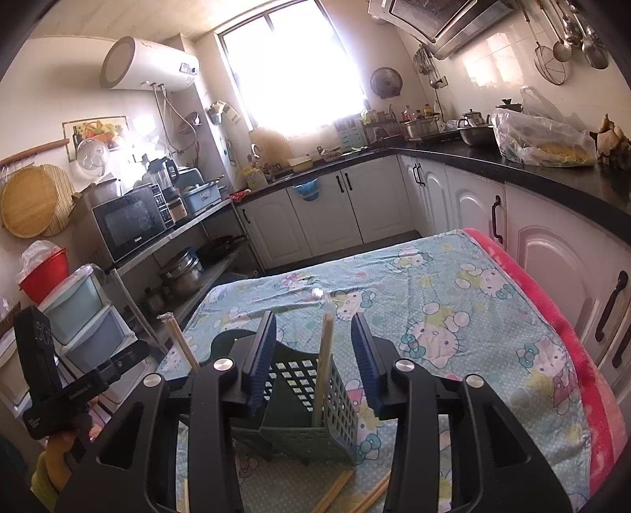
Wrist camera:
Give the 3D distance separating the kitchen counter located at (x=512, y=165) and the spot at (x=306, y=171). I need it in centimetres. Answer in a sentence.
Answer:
Measured point to point, the kitchen counter located at (x=512, y=165) and the spot at (x=306, y=171) are 152.8 centimetres apart.
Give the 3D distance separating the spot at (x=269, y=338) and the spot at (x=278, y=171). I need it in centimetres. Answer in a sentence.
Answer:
Measured point to point, the spot at (x=269, y=338) and the spot at (x=278, y=171) are 215.6 centimetres apart.
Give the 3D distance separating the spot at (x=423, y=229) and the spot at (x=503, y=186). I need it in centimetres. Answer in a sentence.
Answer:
Measured point to point, the spot at (x=423, y=229) and the spot at (x=503, y=186) are 108.3 centimetres apart.
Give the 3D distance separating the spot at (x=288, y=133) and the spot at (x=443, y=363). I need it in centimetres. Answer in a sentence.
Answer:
Measured point to point, the spot at (x=288, y=133) and the spot at (x=443, y=363) are 224.0 centimetres apart.
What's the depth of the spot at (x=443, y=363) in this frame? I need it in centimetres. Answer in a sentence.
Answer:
From where the picture was taken, the spot at (x=443, y=363) is about 26.4 centimetres away.
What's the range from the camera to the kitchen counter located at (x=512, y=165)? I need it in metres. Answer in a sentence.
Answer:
The z-distance from the camera to the kitchen counter located at (x=512, y=165) is 0.329 metres.
